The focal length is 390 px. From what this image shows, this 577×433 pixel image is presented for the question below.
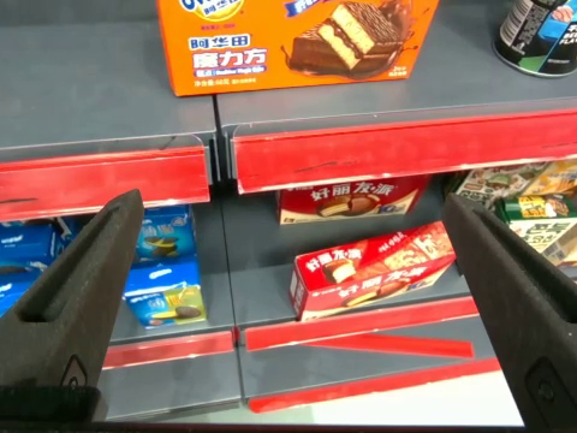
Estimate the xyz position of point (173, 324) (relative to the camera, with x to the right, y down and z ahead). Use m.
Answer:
(-0.179, 0.165, 0.591)

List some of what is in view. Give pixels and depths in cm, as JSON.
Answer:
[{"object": "orange box", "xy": [293, 43], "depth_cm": 27.6}]

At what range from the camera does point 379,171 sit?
1.021 feet

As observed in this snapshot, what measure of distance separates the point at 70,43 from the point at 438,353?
992 mm

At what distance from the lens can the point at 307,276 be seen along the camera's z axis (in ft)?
1.82

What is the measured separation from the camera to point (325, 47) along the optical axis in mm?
283

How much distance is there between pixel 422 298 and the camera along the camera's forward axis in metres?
0.64

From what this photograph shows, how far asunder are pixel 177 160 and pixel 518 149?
0.27m

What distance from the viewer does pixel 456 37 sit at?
0.35 metres

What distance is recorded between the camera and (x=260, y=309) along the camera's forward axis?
2.051 feet

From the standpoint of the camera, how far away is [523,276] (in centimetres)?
9.2

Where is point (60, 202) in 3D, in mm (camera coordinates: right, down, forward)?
(-167, -10, 274)

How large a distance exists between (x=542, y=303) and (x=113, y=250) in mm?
99

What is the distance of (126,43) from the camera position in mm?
319

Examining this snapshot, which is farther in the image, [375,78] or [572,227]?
[572,227]

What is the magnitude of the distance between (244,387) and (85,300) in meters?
0.90

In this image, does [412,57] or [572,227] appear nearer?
[412,57]

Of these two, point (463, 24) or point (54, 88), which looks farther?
point (463, 24)
